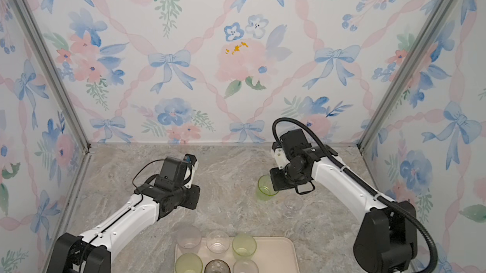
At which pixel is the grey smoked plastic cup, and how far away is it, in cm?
(217, 272), 87.8 cm
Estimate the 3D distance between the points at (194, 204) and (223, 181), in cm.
33.3
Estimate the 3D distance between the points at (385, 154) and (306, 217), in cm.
43.0
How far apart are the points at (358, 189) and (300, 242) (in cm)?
43.3
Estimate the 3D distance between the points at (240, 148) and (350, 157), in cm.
46.0
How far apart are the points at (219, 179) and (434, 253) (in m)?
0.747
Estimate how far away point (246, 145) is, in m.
1.279
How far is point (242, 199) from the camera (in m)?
1.073
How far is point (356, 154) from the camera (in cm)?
122.3
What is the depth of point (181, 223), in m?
1.007
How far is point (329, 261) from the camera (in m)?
0.922
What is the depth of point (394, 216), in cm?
55.9
